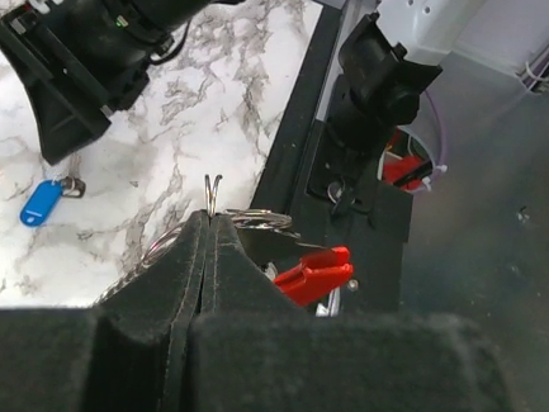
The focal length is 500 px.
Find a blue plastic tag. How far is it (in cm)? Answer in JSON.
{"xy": [47, 193], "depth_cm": 43.0}
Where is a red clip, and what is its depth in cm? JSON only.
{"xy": [323, 270], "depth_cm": 19.9}
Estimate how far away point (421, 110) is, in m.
0.633
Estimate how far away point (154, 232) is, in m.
0.440
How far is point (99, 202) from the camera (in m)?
0.444
